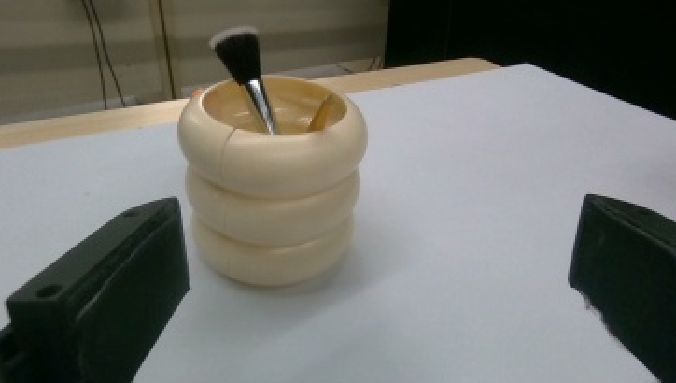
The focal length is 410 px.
Give the depth of the brush at pixel column 247, row 68 relative to the camera.
Answer:
9.1 inches
Camera-to-thin wooden stick at pixel column 320, row 113 range?
Answer:
9.5 inches
What depth would a depth sensor at the camera report for the ringed holder at pixel column 271, row 185?
Answer:
7.5 inches
